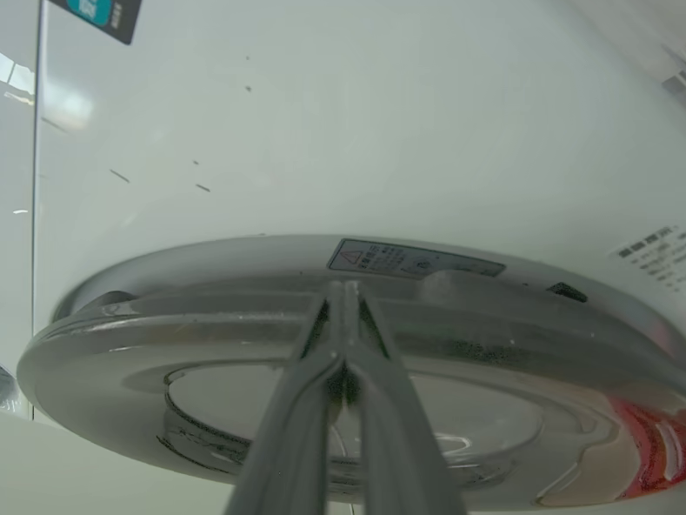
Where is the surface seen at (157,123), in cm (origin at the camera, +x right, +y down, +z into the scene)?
(-6.6, -4.7, 15.4)

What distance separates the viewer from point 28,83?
0.15 m

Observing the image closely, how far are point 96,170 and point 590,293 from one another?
0.22 metres

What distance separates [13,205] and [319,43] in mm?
162

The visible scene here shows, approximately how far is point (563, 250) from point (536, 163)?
0.05 m

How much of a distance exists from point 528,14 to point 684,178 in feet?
0.31

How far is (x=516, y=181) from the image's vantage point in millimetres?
165

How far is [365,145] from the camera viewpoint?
156mm

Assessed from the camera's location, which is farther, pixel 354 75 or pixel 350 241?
pixel 350 241

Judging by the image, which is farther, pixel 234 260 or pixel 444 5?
pixel 234 260

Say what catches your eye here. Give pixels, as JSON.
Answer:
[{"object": "washing machine door", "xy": [523, 381]}]

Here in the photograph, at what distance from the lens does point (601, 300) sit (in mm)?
206

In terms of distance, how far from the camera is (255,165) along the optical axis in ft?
0.54

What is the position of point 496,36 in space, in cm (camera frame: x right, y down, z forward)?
(4.4, -6.4, 12.6)

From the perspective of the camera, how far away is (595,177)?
0.16 metres

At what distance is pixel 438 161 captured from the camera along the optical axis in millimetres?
159

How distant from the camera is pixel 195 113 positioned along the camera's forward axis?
5.90 inches
